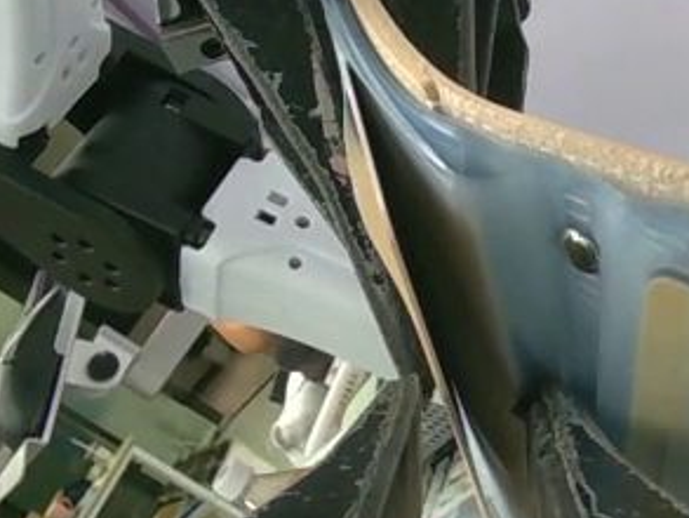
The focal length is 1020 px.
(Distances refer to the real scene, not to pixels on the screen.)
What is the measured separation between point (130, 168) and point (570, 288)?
315 millimetres

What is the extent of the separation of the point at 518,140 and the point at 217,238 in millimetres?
298

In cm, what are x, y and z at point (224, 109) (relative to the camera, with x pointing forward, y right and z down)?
(43.7, -4.8, -6.2)

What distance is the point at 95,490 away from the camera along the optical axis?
468.3cm

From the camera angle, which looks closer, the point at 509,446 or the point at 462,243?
the point at 462,243

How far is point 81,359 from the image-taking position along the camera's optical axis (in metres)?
0.67

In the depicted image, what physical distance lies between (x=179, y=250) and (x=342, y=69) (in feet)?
0.87

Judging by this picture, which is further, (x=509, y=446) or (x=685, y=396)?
(x=509, y=446)

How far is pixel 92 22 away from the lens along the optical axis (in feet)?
1.30

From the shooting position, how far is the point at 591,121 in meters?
0.69

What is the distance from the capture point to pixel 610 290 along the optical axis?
12.3 cm

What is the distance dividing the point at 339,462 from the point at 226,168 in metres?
0.33

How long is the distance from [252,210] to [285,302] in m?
0.04

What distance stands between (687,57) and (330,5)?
1.779 feet

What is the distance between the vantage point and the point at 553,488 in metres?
0.10

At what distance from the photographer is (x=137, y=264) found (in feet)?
1.35

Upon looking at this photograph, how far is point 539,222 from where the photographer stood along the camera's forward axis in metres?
0.12

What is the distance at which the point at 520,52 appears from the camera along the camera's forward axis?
0.678ft

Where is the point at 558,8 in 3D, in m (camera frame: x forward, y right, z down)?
(0.649, 0.140, -0.162)

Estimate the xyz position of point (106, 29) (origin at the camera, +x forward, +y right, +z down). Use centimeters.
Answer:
(41.0, -8.9, -8.8)
